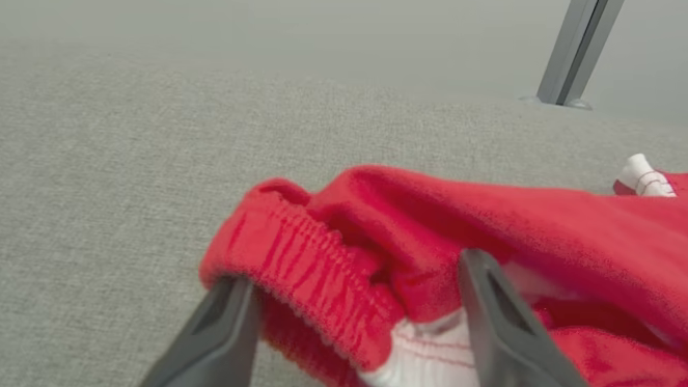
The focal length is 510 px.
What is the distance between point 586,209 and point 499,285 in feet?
0.153

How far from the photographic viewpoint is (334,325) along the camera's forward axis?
96 millimetres

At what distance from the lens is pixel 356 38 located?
2.100ft

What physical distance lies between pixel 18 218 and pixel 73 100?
0.108 m

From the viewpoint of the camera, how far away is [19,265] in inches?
7.53

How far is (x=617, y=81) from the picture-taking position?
0.643 meters

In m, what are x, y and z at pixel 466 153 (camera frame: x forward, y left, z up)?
(0.279, -0.069, 0.023)

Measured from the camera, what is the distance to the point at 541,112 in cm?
34.6

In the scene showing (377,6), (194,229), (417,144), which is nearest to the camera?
(194,229)

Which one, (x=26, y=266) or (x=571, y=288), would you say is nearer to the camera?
(x=571, y=288)

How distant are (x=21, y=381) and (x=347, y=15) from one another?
21.76 inches

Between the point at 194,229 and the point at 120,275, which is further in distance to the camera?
the point at 194,229

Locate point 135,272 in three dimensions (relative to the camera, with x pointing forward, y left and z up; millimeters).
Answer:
(191, 76, -29)

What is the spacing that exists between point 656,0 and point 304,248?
0.654 metres

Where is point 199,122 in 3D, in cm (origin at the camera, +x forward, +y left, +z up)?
(28.4, 7.7, 3.8)

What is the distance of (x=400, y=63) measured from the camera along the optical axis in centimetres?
65.1

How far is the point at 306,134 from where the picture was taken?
0.283 metres

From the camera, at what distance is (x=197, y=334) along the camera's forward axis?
0.263 feet

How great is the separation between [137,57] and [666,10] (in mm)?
582

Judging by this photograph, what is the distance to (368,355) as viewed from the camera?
3.87 inches

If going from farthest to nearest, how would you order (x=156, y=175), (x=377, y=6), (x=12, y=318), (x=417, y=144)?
1. (x=377, y=6)
2. (x=417, y=144)
3. (x=156, y=175)
4. (x=12, y=318)

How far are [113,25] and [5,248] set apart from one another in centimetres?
55.7
